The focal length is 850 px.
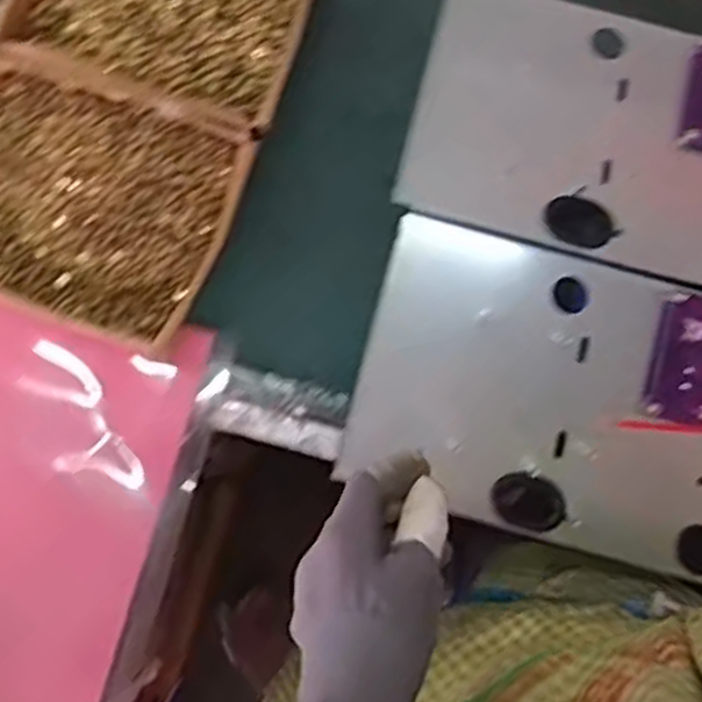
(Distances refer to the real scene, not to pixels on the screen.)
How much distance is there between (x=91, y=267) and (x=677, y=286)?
1.306 feet

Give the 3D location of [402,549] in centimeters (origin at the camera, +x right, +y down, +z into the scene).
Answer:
(2.2, 8.4, 39.0)

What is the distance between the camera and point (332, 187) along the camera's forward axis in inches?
25.39

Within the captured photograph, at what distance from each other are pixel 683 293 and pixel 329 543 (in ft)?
0.974

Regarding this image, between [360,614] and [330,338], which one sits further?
[330,338]

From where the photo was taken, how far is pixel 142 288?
612 millimetres

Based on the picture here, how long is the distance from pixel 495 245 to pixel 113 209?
0.900 feet

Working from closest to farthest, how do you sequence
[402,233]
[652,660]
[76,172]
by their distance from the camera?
1. [652,660]
2. [402,233]
3. [76,172]

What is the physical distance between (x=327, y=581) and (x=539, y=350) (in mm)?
240

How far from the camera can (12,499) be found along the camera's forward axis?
661 mm

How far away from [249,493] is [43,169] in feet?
2.682

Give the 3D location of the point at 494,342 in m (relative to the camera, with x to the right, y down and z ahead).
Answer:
(0.093, -0.008, 0.560)

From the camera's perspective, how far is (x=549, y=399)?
55.9cm

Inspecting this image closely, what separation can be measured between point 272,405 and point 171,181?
0.182 m

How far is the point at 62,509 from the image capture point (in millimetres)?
655

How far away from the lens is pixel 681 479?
1.839 ft

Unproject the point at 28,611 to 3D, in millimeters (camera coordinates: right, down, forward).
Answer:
(-234, 185, 653)

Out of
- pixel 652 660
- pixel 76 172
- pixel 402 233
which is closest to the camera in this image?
pixel 652 660

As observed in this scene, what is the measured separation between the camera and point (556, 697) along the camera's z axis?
0.382 m

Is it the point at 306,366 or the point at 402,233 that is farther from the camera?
the point at 306,366

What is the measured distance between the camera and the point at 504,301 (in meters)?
0.555

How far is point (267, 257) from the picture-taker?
2.107 feet
